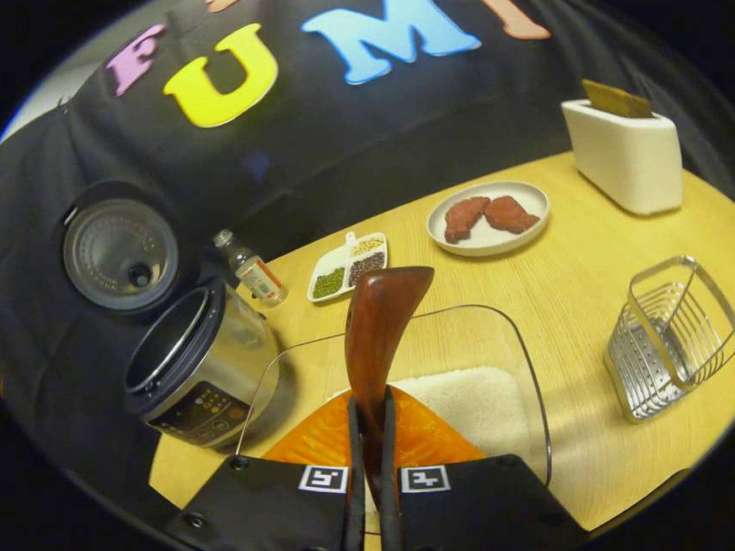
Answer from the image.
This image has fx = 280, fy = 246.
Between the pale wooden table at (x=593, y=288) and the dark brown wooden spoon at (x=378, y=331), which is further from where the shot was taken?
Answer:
pale wooden table
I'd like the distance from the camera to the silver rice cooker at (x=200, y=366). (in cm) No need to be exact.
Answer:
22
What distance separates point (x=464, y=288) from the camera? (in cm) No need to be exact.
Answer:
35
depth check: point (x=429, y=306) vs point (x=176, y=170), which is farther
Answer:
point (x=176, y=170)
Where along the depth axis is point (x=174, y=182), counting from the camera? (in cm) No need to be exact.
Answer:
62
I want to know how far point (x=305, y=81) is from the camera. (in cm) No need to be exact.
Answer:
49
